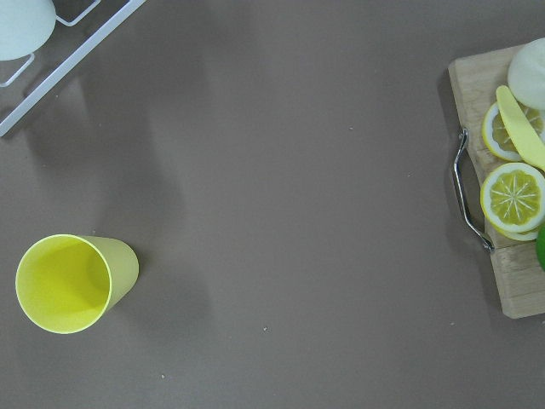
**Could you estimate how far the yellow cup is from the camera?**
34.9 centimeters.

